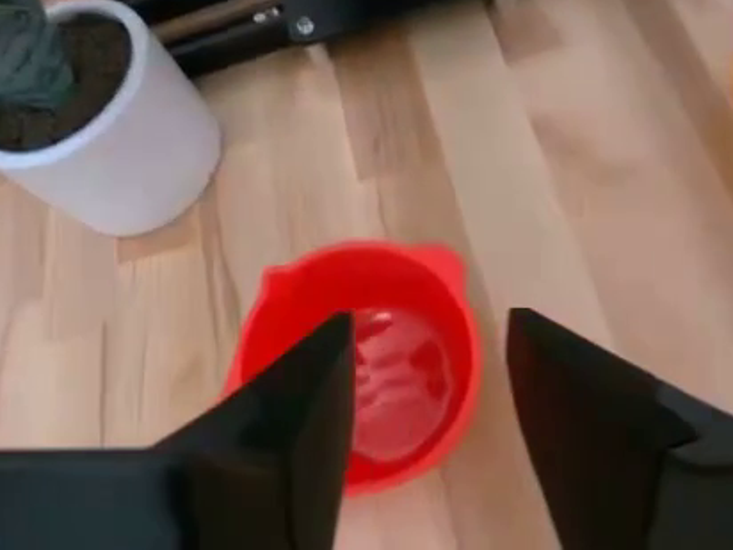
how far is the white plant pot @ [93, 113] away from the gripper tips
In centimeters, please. 20.1
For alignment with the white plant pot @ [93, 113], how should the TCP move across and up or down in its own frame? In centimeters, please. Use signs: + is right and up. -13.1, 2.1
